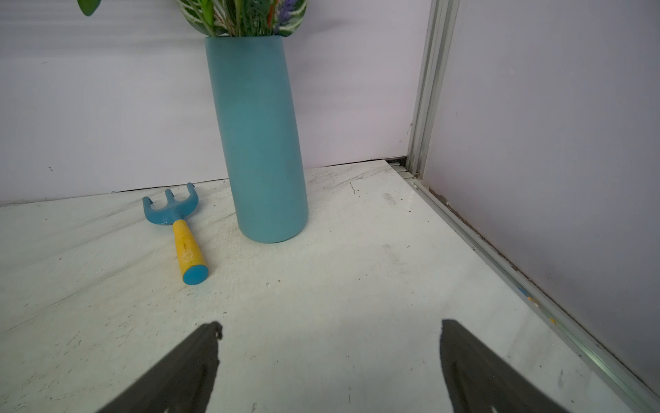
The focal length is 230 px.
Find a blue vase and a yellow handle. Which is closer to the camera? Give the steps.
Blue vase: pixel (251, 85), depth ≈ 21.3 cm
Yellow handle: pixel (191, 260), depth ≈ 25.4 cm
Depths: 21.3 < 25.4
Closer to the camera: blue vase
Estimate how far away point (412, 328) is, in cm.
21.8
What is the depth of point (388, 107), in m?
0.456
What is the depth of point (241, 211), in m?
0.291
